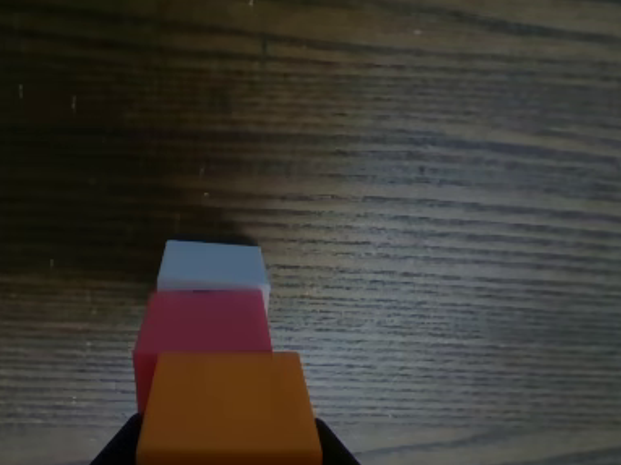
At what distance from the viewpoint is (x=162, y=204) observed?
0.445 ft

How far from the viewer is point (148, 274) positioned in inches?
5.51

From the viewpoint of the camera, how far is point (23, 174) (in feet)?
0.412

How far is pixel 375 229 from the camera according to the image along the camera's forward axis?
150 millimetres

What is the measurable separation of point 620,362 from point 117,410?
6.14 inches

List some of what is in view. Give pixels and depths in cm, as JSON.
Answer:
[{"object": "orange cube", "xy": [229, 446], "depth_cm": 7.4}, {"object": "white cube", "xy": [213, 264], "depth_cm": 12.9}, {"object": "red cube", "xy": [201, 329], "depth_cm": 10.4}]

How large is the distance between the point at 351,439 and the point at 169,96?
11.8cm

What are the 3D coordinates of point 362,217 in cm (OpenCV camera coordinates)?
(1.3, -0.4, 14.8)

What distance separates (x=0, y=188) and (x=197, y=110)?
0.055 metres

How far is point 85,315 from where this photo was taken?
139 millimetres

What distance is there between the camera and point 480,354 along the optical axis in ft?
0.553

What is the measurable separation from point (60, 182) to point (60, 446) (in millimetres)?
83

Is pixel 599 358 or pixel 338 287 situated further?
pixel 599 358

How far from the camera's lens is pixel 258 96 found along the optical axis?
0.133 metres

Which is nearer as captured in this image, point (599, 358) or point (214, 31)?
point (214, 31)

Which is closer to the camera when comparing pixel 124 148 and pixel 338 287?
pixel 124 148

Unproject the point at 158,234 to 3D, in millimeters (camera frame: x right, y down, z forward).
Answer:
(-41, 0, 137)

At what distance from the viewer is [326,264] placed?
0.492 ft
